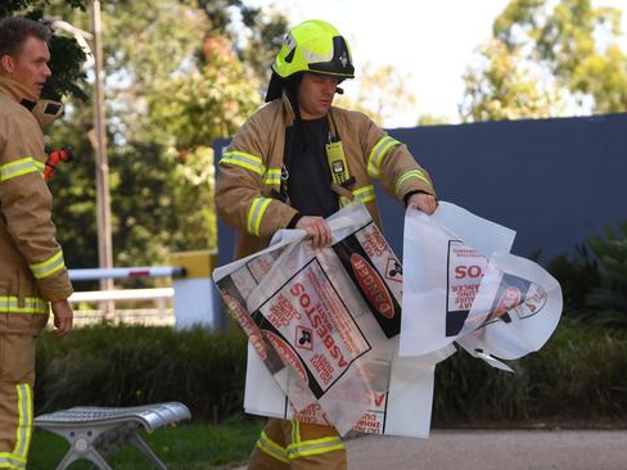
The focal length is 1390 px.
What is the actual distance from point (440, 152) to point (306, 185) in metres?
8.62

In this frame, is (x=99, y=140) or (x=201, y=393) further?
(x=99, y=140)

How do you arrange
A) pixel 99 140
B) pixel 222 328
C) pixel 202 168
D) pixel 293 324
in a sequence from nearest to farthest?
1. pixel 293 324
2. pixel 222 328
3. pixel 99 140
4. pixel 202 168

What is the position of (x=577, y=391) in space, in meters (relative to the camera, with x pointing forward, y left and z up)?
(8.95, -1.70, -1.00)

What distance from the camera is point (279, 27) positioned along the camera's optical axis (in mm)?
11962

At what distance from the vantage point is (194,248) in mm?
39853

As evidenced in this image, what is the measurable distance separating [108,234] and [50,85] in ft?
68.8

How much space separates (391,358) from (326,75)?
110 cm

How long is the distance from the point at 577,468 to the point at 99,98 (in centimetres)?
2134

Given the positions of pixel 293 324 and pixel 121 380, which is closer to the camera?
pixel 293 324

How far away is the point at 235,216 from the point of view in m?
5.15

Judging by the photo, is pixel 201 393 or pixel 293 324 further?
pixel 201 393

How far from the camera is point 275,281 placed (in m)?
5.11

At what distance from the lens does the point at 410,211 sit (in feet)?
17.1

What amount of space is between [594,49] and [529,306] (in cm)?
5929

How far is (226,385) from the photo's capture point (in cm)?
965

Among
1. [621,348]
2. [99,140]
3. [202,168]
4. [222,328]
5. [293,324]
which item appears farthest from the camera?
[202,168]

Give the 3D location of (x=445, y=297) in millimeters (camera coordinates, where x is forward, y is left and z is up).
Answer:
(5116, -484, -229)

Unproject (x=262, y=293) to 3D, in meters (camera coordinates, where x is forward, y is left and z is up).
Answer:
(5.11, 0.19, -0.21)

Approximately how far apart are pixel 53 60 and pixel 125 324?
3.11 meters

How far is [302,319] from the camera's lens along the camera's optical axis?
5125 millimetres

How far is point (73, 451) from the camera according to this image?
6.27 metres

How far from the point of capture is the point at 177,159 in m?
35.0
